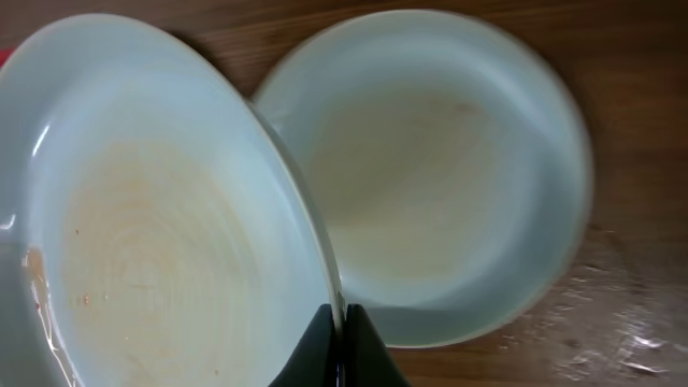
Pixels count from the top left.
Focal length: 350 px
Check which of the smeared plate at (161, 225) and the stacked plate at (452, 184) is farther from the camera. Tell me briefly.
The stacked plate is the farther one.

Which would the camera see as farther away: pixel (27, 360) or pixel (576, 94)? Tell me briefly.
It would be pixel (576, 94).

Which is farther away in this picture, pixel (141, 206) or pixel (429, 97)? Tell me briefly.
Pixel (429, 97) sits farther back.

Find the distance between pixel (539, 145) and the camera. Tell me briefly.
It's about 19.1cm away.

